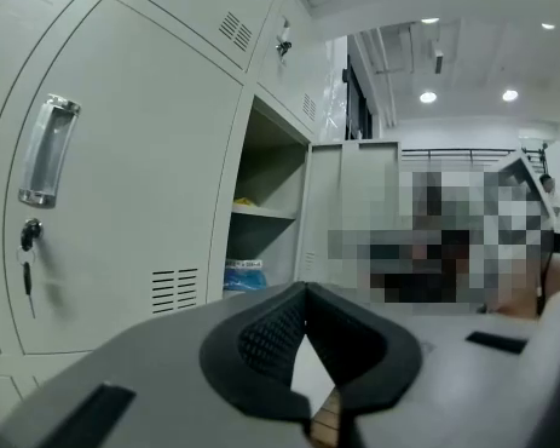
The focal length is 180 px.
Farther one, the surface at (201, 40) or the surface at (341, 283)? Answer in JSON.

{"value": "surface at (341, 283)"}

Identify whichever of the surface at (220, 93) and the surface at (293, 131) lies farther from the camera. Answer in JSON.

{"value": "surface at (293, 131)"}

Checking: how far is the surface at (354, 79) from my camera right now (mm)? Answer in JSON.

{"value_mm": 3471}

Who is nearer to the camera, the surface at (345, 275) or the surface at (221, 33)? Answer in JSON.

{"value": "surface at (221, 33)"}

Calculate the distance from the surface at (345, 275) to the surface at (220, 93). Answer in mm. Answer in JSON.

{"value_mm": 475}

